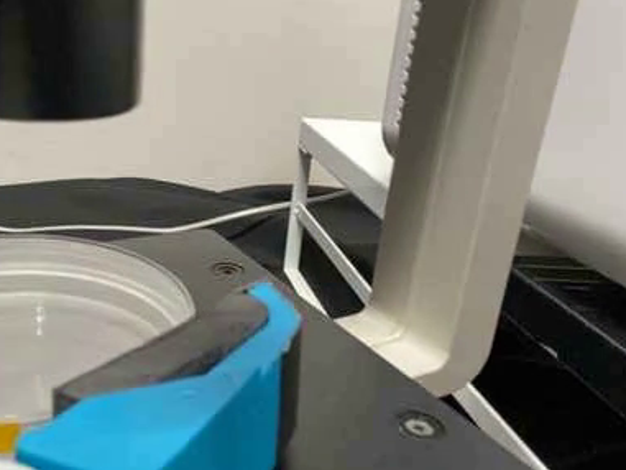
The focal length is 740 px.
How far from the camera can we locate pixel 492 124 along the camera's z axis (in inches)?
8.56

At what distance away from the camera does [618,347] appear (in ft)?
1.008

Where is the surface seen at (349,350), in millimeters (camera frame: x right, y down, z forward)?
(11, 35, 225)

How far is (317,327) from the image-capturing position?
236 millimetres

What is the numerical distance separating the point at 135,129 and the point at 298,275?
0.447 m

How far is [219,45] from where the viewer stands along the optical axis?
954 mm

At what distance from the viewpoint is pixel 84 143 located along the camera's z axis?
3.119 feet

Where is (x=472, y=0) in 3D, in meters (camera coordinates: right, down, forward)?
(0.045, -0.066, 0.214)

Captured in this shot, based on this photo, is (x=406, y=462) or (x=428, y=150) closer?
(x=406, y=462)

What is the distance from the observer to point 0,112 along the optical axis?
12.9 centimetres

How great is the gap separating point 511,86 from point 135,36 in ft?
0.374

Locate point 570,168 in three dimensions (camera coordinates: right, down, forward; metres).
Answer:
(0.118, -0.031, 0.358)

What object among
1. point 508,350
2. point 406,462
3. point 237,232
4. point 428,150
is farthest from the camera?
point 237,232

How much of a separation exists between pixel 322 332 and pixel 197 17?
77.6 cm

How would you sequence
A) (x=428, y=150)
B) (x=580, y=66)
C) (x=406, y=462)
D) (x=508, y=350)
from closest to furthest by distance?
(x=406, y=462)
(x=428, y=150)
(x=580, y=66)
(x=508, y=350)

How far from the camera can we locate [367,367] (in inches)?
8.57

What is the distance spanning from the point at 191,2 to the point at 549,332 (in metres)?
0.716

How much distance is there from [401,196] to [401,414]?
79 millimetres

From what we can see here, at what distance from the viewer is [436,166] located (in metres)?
0.235

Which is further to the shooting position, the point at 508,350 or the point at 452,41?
the point at 508,350

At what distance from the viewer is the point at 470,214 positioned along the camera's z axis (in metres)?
0.229

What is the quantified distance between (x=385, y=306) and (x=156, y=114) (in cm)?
76.2

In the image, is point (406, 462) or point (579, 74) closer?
point (406, 462)
